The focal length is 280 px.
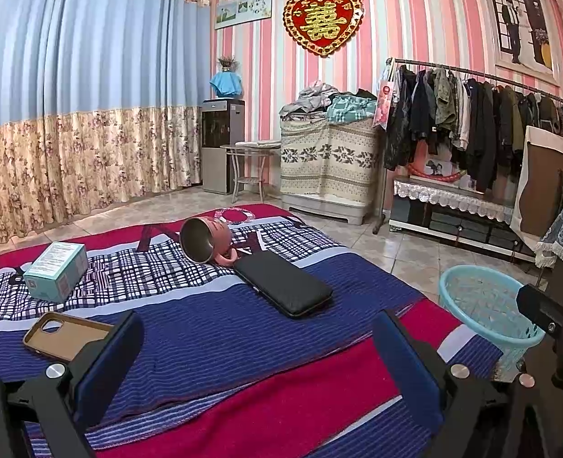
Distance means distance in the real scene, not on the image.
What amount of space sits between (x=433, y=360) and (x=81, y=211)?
2.692 meters

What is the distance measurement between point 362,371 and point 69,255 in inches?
17.50

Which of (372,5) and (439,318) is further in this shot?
(372,5)

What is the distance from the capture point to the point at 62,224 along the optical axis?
1895 mm

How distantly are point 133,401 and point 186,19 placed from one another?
345.5 cm

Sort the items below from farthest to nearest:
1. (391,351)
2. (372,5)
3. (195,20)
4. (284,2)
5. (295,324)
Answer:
(195,20), (284,2), (372,5), (295,324), (391,351)

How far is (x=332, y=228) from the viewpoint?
2115 mm

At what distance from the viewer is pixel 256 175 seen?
2.925 meters

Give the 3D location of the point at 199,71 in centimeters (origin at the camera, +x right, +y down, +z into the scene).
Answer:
(-90.0, -182.5, 276.5)

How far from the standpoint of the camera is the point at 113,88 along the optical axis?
1.987m

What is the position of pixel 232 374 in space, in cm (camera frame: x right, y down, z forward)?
(-4.7, 14.7, 25.3)

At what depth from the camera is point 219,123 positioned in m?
2.782

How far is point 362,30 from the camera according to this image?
204.8 cm

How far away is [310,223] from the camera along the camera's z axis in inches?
85.72

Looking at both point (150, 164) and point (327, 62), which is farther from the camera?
point (150, 164)

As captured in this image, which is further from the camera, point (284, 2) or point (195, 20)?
point (195, 20)

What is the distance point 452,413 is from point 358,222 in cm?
223.7

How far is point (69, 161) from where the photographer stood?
71.62 inches

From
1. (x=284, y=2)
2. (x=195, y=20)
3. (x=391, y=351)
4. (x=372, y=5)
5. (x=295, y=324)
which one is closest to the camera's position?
(x=391, y=351)

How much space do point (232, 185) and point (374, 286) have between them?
8.792ft

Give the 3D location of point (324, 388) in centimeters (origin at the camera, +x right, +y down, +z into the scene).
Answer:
(4.6, 15.7, 24.5)

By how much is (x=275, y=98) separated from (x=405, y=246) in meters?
1.931

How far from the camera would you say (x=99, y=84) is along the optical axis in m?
1.851
